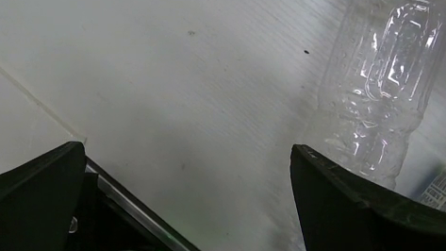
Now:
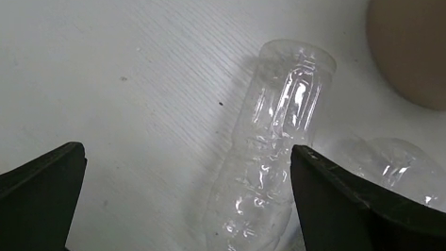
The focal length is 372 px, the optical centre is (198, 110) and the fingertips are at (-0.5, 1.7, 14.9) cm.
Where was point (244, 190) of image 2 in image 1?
[338, 153]
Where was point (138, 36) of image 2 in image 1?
out of view
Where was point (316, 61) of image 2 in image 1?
out of view
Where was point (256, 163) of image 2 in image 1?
[348, 127]
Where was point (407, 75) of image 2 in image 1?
out of view
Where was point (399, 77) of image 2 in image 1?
out of view
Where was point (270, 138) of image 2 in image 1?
[366, 97]
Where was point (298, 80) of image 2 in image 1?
[406, 20]
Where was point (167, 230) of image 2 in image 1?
[249, 194]
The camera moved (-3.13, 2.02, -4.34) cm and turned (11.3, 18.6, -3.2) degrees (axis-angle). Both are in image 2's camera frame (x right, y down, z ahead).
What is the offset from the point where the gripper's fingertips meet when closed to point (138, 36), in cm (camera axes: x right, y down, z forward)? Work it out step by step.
In image 1: out of view, so can't triangulate
Depth ≈ 32.4 cm
Right of the camera = (x - centre x) × depth / focal length = (138 - 198) × 32.4 / 372 = -5.2 cm
Down from the camera = (y - centre y) × depth / focal length = (36 - 110) × 32.4 / 372 = -6.4 cm
Offset = (right, down, depth) - fingertips = (-5.2, -6.4, 32.4) - (-0.5, 1.7, 14.9) = (-4.7, -8.1, 17.5) cm
Is that point where the fingertips would close? no
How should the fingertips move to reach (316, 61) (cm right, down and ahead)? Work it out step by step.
In image 1: out of view, so can't triangulate
Depth ≈ 28.3 cm
Right of the camera = (x - centre x) × depth / focal length = (316 - 198) × 28.3 / 372 = 9.0 cm
Down from the camera = (y - centre y) × depth / focal length = (61 - 110) × 28.3 / 372 = -3.7 cm
Offset = (right, down, depth) - fingertips = (9.0, -3.7, 28.3) - (-0.5, 1.7, 14.9) = (9.5, -5.4, 13.4) cm
Is that point where the fingertips would close? no
